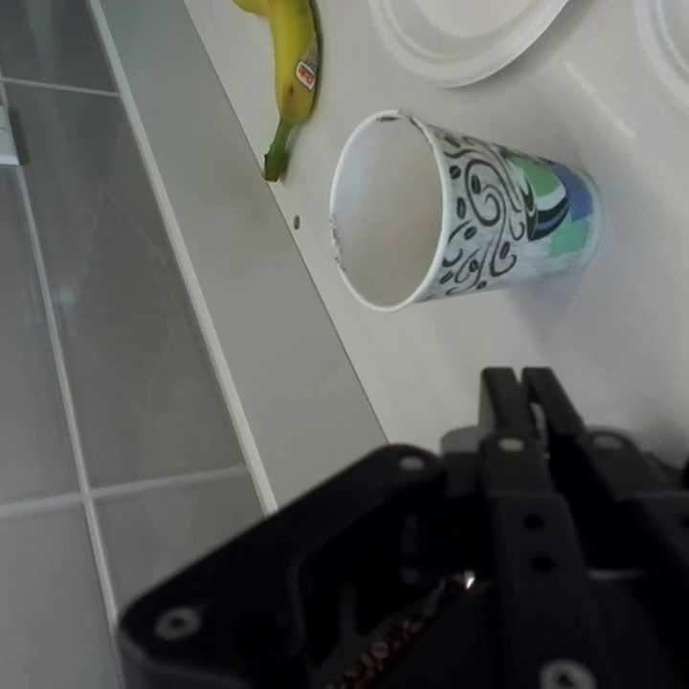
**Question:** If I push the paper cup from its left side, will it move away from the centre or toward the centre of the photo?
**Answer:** away from the centre

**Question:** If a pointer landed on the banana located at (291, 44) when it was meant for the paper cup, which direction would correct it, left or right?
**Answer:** right

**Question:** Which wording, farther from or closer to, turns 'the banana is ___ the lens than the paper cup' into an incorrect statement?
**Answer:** closer to

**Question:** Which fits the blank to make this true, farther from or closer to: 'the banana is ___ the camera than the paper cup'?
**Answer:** farther from

